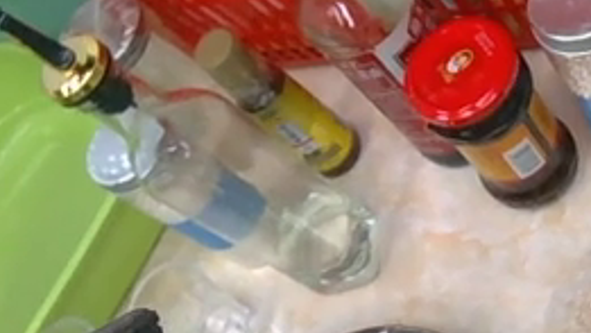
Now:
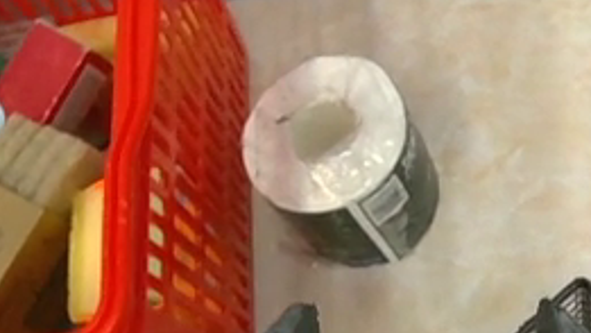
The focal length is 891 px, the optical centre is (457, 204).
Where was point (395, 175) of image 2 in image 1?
out of view
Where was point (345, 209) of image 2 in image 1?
out of view
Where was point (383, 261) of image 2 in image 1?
out of view
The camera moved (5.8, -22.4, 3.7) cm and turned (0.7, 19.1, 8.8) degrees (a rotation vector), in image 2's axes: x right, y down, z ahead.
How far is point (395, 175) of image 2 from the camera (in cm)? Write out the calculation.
Match in image 1: out of view, so can't triangulate
Depth ≈ 50.7 cm
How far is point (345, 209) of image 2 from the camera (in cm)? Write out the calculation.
Match in image 1: out of view, so can't triangulate
Depth ≈ 49.7 cm
